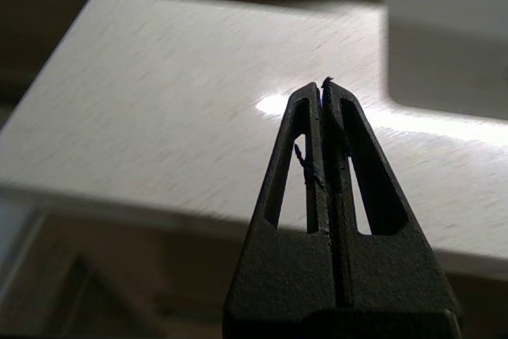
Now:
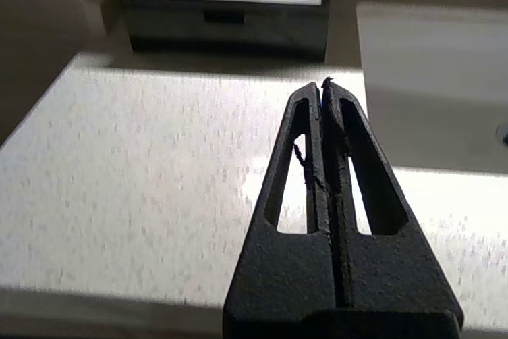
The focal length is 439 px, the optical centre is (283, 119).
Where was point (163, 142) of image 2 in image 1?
[191, 70]
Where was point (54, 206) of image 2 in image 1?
[95, 125]
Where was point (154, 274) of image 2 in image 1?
[185, 190]
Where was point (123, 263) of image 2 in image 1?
[158, 179]
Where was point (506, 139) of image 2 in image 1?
out of view
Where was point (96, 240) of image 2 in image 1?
[134, 158]
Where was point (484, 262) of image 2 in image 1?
[472, 198]
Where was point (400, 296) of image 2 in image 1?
on the gripper
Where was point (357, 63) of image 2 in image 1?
out of view
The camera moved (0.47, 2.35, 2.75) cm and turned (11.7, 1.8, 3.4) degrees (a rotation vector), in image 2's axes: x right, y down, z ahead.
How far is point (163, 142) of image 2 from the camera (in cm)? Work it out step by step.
In image 1: (191, 70)
Lens distortion: small
Corrected for the turn = (191, 70) rotated by (-11.7, -1.8, -3.4) degrees = (176, 166)
Disparity in y = 166 − 142 = 24 px
Pixels from centre = 166 − 119 = 47 px
Depth = (focal length × move down − pixels from centre × move ahead) ÷ disparity = (439 × 2.35 − 47 × 2.75) ÷ 24 = (1031.65 − 129.25) ÷ 24 = 902.4 ÷ 24 = 37.6 cm
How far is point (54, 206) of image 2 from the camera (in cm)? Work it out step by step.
In image 1: (95, 125)
Lens distortion: small
Corrected for the turn = (95, 125) rotated by (-11.7, -1.8, -3.4) degrees = (77, 229)
Disparity in x = 77 − 54 = 23 px
Pixels from centre = 77 − 283 = -206 px
Depth = (focal length × move right − pixels from centre × move ahead) ÷ disparity = (439 × 0.47 − (-206) × 2.75) ÷ 23 = (206.33 − (-566.5)) ÷ 23 = 772.83 ÷ 23 = 33.6 cm
